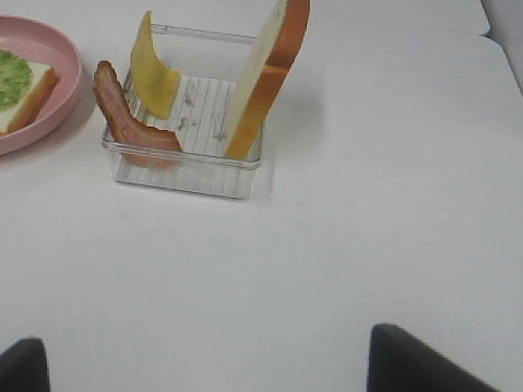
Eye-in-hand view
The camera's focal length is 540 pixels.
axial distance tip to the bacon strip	14.2in
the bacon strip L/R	Left
